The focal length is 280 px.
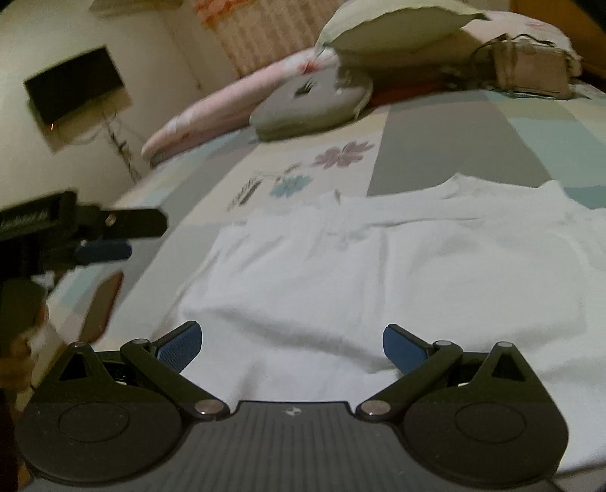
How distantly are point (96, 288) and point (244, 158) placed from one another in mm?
458

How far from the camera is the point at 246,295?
0.260 meters

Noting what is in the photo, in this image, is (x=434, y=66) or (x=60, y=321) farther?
(x=434, y=66)

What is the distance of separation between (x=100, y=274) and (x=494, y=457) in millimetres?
684

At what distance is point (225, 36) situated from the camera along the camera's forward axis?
6.647ft

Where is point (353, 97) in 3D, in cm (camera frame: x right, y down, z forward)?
(13.4, -36.9, 55.1)

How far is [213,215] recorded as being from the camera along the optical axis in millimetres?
469

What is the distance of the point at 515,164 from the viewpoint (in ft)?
0.832

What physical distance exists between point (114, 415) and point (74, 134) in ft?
6.802

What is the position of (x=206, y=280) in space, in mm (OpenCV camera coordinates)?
(-96, 22, 303)

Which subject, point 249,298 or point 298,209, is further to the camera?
point 298,209

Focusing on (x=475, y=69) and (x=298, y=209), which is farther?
(x=475, y=69)

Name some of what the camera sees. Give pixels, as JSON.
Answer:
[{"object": "black screen", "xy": [76, 85]}]

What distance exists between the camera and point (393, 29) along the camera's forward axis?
462 millimetres

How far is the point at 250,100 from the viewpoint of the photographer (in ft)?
2.878

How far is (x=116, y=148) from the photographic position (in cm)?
160.7

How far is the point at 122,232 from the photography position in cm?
13.5

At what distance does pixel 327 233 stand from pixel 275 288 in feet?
0.249
